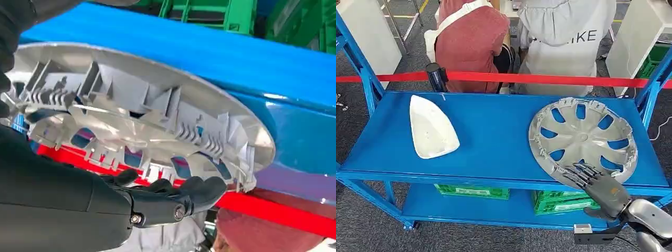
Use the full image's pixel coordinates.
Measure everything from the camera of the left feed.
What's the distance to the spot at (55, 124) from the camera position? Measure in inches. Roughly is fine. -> 15 in from the camera.
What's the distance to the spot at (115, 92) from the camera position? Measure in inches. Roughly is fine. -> 8 in from the camera.
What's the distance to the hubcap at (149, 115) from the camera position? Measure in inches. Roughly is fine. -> 8 in from the camera.
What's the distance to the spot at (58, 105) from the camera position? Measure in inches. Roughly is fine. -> 7 in from the camera.
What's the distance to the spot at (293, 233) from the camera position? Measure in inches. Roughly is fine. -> 26 in from the camera.
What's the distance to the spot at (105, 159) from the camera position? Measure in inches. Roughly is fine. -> 18 in from the camera.
